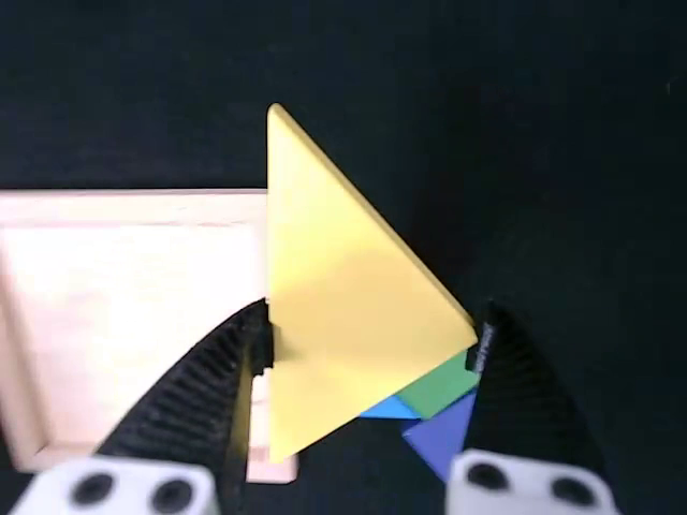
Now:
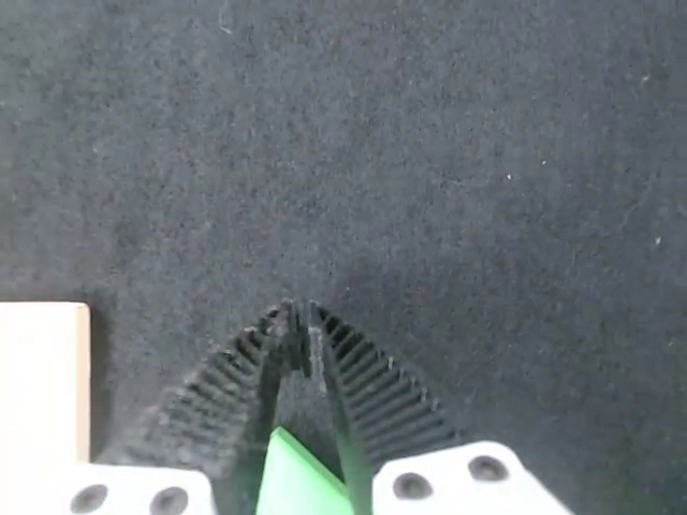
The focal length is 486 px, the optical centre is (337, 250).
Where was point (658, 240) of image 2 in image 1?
out of view
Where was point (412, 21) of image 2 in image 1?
out of view
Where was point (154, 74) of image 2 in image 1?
out of view
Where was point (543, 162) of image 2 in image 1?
out of view
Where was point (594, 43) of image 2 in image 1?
out of view
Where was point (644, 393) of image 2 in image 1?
out of view
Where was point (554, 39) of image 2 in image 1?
out of view
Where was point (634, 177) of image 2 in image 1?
out of view
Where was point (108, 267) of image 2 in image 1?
hidden
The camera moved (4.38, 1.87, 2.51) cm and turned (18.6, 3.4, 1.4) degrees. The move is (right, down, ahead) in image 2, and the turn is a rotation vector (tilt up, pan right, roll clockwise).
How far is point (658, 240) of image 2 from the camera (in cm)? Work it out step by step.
Match in image 1: out of view, so can't triangulate
Depth by eye ≈ 14.7 cm
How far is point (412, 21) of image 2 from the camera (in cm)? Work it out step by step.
Match in image 1: out of view, so can't triangulate
Depth by eye ≈ 14.4 cm
